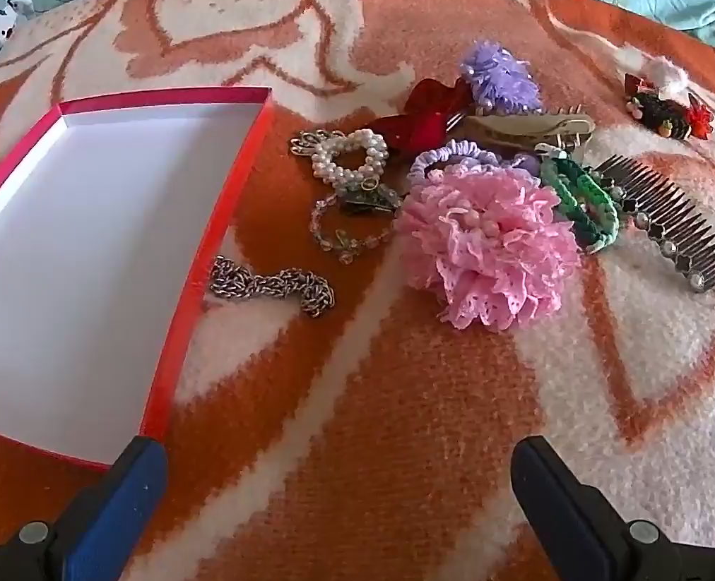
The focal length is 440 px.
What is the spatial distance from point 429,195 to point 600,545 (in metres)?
0.178

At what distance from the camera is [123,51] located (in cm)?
39.5

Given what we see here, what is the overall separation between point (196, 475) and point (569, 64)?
498 millimetres

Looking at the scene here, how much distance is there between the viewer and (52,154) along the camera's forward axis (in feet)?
0.978

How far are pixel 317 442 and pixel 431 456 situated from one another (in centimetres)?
5.3

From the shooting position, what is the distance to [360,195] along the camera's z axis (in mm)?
283

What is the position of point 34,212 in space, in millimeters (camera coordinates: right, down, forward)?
(-239, -62, 256)

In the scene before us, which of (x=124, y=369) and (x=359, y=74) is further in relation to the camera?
(x=359, y=74)

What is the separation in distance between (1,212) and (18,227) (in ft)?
0.121

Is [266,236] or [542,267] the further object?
[266,236]

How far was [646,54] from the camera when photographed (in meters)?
0.454

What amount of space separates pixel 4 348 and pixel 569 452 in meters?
0.295

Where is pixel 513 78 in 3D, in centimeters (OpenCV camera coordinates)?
(12.7, -17.3, 30.9)

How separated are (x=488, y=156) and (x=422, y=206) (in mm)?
95

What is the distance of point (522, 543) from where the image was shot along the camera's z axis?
5.25 inches

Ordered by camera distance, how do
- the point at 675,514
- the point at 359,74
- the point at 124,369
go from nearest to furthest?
the point at 675,514, the point at 124,369, the point at 359,74

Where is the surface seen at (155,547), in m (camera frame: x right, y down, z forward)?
(-0.081, 0.103, 0.139)

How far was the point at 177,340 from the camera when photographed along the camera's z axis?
178 millimetres

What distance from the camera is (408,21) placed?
44.0 centimetres

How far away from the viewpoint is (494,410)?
0.553 ft

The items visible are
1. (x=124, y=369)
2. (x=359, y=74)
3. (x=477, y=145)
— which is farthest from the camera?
(x=359, y=74)

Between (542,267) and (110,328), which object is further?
(110,328)

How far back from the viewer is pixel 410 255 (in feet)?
0.683
